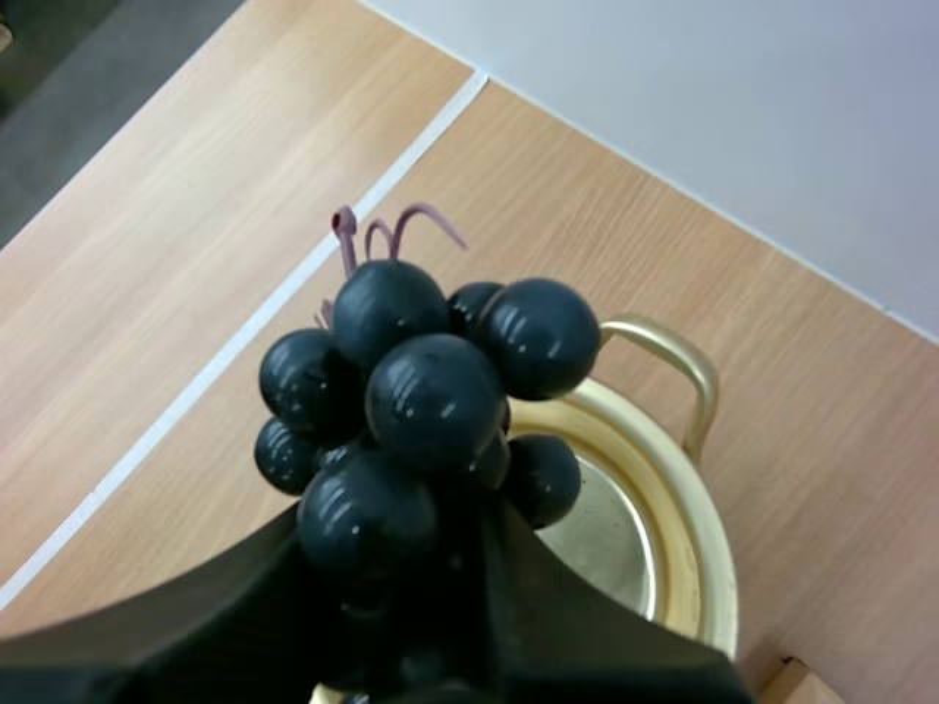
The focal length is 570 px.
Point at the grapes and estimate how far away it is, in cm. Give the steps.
Pixel: (424, 398)
Edge pixels: (379, 364), (492, 439)
Span in pixels = √((492 - 379)² + (439 - 364)²) = 136 px
True span ≈ 2.3 cm
Depth = focal length · true span / span in pixels = 570 · 2.3 / 136 = 9.6 cm
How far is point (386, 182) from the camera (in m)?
0.357
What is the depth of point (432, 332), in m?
0.108
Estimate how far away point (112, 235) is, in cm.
40.2
